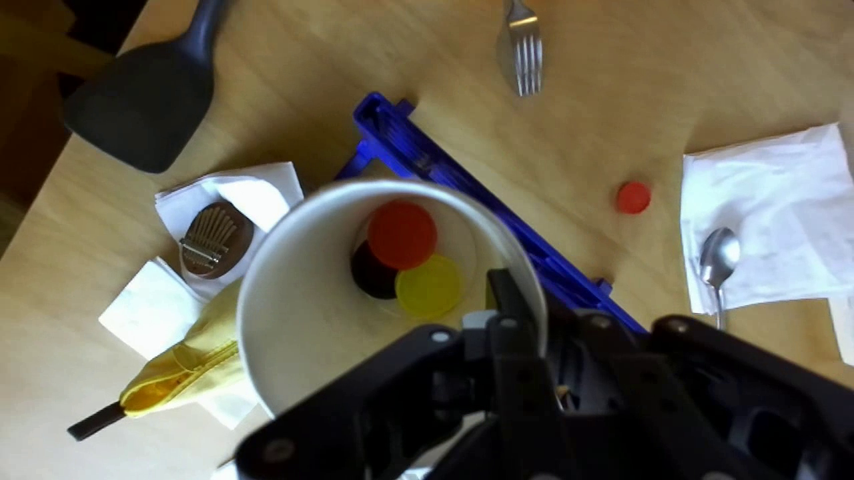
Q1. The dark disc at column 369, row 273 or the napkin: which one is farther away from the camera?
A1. napkin

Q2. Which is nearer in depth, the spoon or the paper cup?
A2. paper cup

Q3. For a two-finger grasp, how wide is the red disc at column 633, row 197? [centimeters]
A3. 3

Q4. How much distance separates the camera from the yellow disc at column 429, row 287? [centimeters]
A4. 22

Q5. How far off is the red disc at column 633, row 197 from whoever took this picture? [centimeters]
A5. 48

